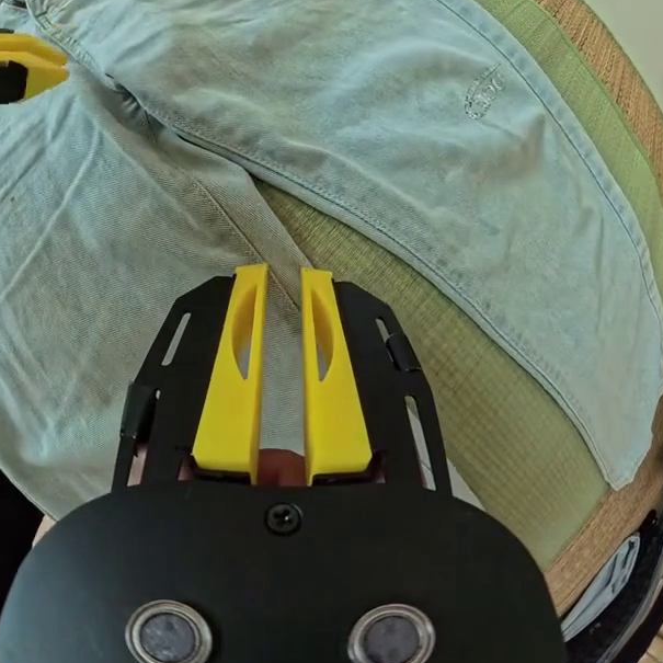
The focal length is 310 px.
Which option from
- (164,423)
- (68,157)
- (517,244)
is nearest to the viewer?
(164,423)

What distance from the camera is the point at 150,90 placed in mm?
123

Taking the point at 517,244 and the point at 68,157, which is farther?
the point at 517,244

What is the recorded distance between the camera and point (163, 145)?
13.7cm

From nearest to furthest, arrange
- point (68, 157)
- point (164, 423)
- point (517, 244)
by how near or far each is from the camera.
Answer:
point (164, 423), point (68, 157), point (517, 244)

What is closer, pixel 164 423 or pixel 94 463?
pixel 164 423

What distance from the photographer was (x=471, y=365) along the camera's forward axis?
0.628 ft

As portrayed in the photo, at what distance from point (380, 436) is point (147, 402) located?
57mm

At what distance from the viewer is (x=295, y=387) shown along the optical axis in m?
0.168

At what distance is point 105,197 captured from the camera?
5.20 inches

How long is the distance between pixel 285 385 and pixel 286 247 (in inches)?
2.96

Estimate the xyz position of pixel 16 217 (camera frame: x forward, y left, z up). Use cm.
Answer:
(11.8, 20.1, 6.5)

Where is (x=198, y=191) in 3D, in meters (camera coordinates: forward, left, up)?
(0.141, 0.070, 0.074)

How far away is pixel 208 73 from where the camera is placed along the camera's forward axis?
13.3 cm

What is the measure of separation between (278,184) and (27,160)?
17.7cm

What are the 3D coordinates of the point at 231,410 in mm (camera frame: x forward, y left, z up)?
(69, 23, -19)

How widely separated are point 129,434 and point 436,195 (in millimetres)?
196

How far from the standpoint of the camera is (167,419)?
6.4 cm

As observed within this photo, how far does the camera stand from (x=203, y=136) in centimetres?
13.9

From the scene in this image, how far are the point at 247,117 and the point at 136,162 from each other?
0.071 m

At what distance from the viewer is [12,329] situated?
12.5 centimetres

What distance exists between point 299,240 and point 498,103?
0.194 meters
